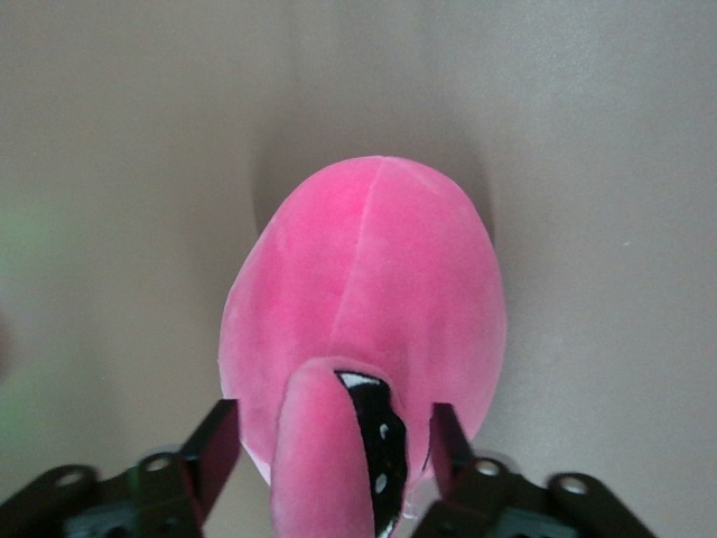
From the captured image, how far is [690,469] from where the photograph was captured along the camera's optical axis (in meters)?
0.261

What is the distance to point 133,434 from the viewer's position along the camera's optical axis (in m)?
0.398

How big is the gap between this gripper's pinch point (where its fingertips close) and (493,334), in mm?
77

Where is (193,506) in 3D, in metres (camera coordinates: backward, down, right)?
(-0.095, 0.051, -0.037)

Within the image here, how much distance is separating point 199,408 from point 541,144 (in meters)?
0.322

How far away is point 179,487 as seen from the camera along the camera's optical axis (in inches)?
4.09

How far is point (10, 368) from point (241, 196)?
0.325 m

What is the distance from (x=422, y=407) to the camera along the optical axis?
0.499ft

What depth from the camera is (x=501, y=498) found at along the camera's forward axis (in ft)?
0.329

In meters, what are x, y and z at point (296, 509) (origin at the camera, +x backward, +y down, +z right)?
(-0.097, 0.053, -0.015)

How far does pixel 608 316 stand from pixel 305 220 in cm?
18.2

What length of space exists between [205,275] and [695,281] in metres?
0.300

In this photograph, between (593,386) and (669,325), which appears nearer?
(669,325)

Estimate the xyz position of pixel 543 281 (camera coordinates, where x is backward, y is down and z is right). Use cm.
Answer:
(-24.7, 0.5, 10.4)

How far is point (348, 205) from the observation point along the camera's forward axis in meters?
0.171

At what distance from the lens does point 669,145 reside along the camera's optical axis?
208mm

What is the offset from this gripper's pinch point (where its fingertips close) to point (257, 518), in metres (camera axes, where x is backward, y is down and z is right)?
(-0.226, 0.159, -0.084)

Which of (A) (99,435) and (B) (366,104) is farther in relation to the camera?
(A) (99,435)

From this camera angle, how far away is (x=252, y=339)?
0.543 ft

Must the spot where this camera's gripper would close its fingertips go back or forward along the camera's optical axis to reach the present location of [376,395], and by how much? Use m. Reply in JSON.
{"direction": "back", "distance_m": 0.034}

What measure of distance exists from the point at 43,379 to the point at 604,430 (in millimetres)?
474

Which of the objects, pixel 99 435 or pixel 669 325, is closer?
pixel 669 325

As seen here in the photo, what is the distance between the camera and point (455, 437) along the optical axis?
12.8 cm

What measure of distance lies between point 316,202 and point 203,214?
0.148 metres

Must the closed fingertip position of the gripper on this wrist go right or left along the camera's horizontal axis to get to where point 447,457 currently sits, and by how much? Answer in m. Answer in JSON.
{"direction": "right", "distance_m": 0.035}

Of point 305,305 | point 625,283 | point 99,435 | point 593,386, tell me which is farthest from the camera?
point 99,435

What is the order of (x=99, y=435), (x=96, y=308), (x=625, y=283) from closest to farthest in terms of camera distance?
(x=625, y=283)
(x=96, y=308)
(x=99, y=435)
